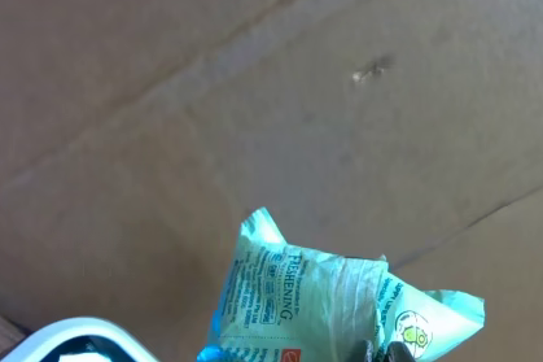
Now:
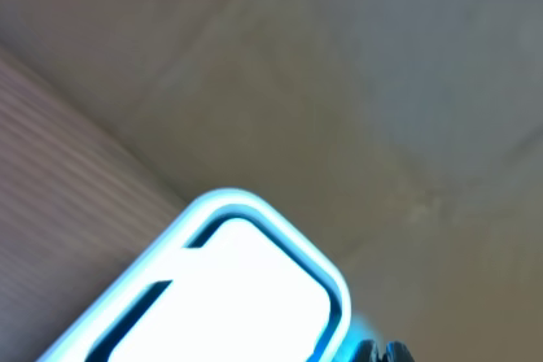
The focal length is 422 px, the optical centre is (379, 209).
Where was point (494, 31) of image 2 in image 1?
[370, 181]
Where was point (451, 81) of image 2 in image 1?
[331, 217]
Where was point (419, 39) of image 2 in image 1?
[304, 179]
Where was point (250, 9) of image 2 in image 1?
[138, 132]
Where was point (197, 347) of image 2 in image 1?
out of view
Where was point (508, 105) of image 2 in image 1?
[380, 242]
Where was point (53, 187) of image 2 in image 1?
out of view
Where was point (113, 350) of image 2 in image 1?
out of view
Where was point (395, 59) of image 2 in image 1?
[281, 193]
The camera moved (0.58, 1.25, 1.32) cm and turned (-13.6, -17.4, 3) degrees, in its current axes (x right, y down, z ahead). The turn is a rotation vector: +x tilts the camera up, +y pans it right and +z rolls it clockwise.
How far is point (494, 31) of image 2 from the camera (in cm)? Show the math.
Match in image 1: (370, 181)
Lens distortion: small
Corrected for the turn = (370, 181) rotated by (13.6, 17.4, -3) degrees = (500, 70)
Disparity in y = 70 − 31 = 39 px
Pixels from centre = 70 − 209 = -139 px
Depth = (focal length × move down − pixels from centre × move ahead) / disparity = (422 × 1.25 − (-139) × 1.32) / 39 = (527.5 − (-183.48)) / 39 = 710.98 / 39 = 18.2 cm
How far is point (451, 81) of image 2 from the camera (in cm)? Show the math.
Match in image 1: (331, 217)
Lens distortion: small
Corrected for the turn = (331, 217) rotated by (13.6, 17.4, -3) degrees = (459, 113)
Disparity in y = 113 − 81 = 32 px
Pixels from centre = 113 − 209 = -96 px
Depth = (focal length × move down − pixels from centre × move ahead) / disparity = (422 × 1.25 − (-96) × 1.32) / 32 = (527.5 − (-126.72)) / 32 = 654.22 / 32 = 20.4 cm
